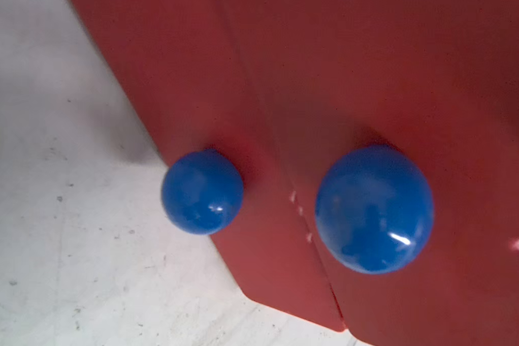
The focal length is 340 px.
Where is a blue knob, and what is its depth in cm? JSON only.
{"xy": [375, 203], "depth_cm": 8.1}
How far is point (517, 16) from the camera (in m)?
0.06
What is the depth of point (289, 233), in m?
0.14
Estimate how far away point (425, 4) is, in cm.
6.7
